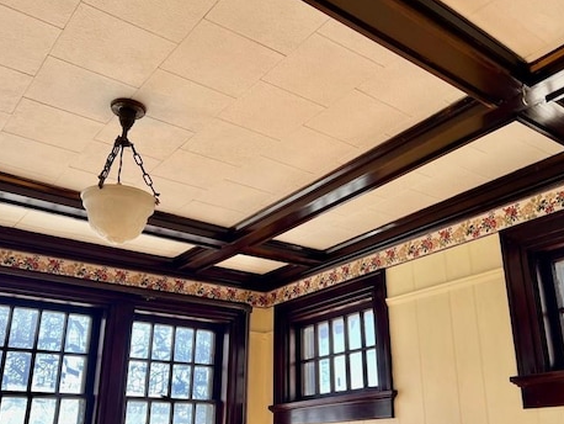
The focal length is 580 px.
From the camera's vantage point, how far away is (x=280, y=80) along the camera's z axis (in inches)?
91.4

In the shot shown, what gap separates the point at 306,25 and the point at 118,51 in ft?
2.26

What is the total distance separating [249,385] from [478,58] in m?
3.39

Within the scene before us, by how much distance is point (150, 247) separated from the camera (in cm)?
422

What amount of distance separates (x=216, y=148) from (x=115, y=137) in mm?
461

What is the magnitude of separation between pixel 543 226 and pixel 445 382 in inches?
41.7

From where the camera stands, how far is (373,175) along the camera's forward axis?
115 inches

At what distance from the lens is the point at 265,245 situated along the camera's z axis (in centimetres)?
405

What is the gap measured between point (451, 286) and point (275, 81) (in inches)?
70.0

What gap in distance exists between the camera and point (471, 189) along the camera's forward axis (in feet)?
10.8

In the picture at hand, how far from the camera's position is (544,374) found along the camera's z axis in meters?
2.77

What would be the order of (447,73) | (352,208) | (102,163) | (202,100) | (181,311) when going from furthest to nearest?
(181,311) → (352,208) → (102,163) → (202,100) → (447,73)

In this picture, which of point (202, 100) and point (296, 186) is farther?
point (296, 186)

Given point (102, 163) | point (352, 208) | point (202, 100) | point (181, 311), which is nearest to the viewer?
point (202, 100)

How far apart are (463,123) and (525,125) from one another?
0.29m

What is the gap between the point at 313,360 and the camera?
4447 mm

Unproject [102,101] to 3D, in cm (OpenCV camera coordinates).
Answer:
(-73, -45, 247)

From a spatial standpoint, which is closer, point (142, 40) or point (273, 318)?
point (142, 40)

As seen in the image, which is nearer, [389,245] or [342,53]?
[342,53]

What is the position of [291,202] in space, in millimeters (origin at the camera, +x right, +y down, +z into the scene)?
(55, -52, 3356)

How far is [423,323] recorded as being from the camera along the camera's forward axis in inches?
139

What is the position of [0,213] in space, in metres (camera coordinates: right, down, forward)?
(-1.70, 0.01, 3.65)

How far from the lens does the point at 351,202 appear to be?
3446 mm
